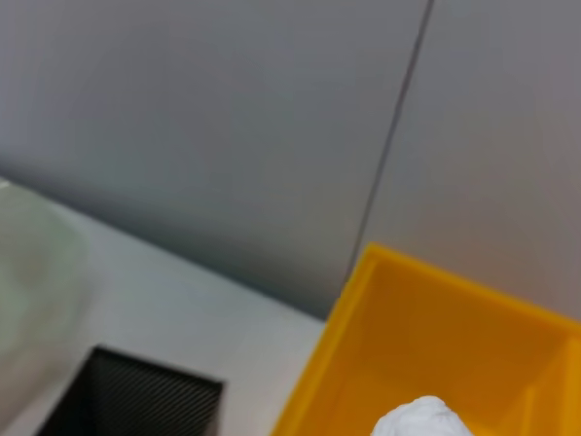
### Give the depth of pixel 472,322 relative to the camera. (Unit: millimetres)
around 381 mm

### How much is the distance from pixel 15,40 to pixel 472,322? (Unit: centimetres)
around 39.0 cm

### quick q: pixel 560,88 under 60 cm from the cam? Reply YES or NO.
YES

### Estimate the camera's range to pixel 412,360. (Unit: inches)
around 16.5 in

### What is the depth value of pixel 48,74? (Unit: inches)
around 18.1 in

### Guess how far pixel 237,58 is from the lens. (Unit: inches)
around 15.2 in

